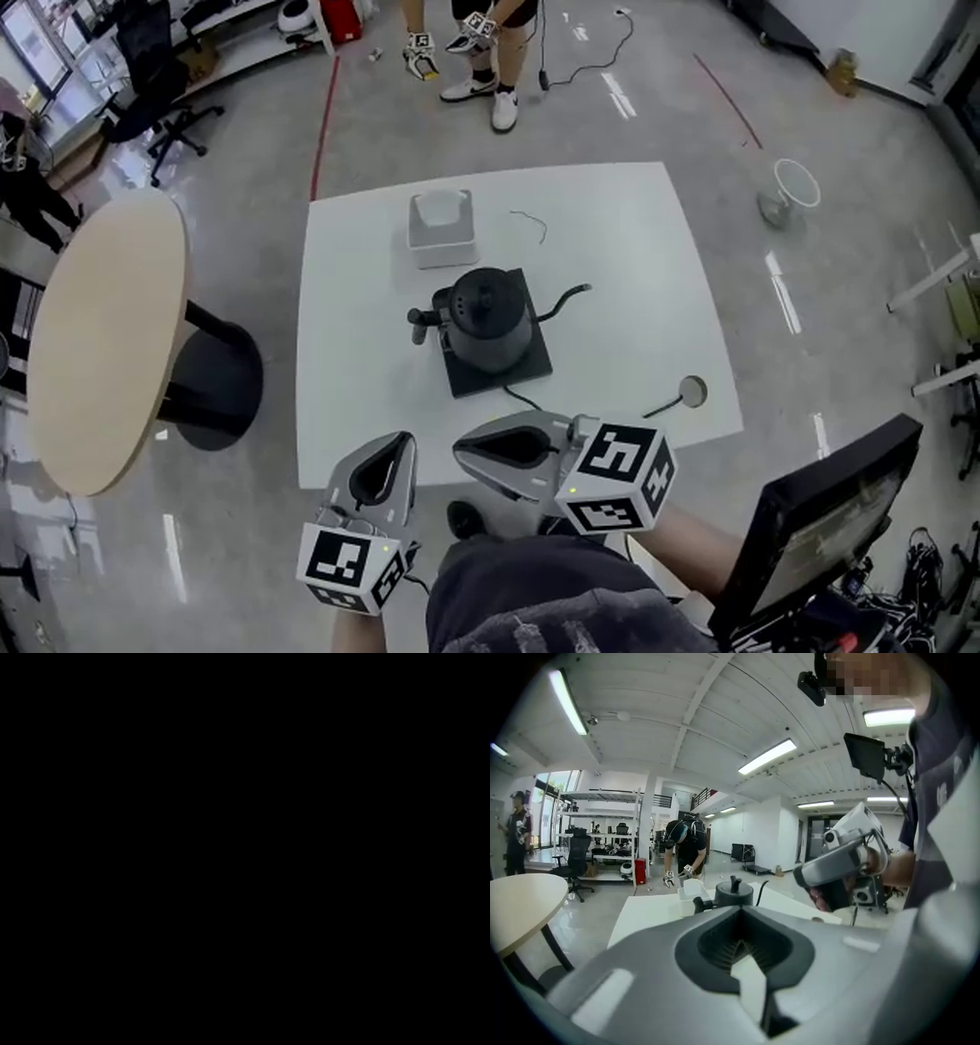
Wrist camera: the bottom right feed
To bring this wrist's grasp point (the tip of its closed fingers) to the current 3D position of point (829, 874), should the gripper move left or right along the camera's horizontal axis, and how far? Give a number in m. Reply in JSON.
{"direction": "right", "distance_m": 0.079}

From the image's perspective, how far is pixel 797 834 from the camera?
14.404ft

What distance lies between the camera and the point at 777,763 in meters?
2.118

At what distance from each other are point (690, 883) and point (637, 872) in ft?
7.761

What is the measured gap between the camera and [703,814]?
601.4cm

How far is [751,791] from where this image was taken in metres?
3.643

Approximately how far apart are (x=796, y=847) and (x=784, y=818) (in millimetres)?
1458

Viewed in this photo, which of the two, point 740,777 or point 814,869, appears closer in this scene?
point 814,869

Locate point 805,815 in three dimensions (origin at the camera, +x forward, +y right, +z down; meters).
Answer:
(4.658, 2.971, -1.508)

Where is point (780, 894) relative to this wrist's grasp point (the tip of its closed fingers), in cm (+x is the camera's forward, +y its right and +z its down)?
(53.9, 24.5, 22.4)

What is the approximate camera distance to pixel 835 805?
321.9 cm

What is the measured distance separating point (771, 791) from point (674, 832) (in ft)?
11.247

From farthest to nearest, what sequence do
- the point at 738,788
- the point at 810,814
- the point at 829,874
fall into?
the point at 810,814 → the point at 738,788 → the point at 829,874

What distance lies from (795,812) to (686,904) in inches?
184.34

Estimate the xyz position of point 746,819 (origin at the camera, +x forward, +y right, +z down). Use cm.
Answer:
(466.6, 34.5, -119.9)

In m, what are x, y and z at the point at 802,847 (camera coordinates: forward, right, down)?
(4.905, 2.898, -0.035)

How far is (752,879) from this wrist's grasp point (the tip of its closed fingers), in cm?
320.5

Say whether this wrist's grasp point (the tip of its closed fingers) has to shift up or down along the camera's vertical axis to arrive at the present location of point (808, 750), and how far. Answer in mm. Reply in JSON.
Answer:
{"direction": "up", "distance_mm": 1838}

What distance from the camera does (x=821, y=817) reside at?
14.464 feet

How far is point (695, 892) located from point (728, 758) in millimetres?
2681

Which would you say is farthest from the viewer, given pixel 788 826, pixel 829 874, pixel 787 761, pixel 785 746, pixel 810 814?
pixel 810 814

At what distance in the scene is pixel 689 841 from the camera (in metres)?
1.288

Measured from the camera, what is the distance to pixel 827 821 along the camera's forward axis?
13.795 feet

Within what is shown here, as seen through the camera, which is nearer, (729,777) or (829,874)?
(829,874)

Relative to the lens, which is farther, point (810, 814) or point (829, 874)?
point (810, 814)

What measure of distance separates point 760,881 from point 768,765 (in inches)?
113.44

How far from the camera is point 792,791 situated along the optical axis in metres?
3.294
